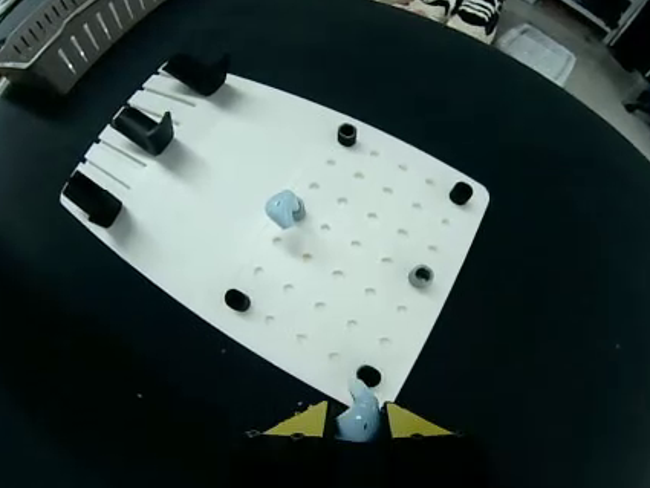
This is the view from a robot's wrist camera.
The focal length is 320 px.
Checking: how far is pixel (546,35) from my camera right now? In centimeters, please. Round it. 102 cm
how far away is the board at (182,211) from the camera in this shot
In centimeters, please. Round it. 19 cm
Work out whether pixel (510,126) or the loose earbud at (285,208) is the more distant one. Pixel (510,126)
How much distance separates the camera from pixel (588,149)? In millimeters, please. 217 mm
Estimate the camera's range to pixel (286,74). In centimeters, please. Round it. 24 cm
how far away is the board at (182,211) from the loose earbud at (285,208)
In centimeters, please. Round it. 8 cm
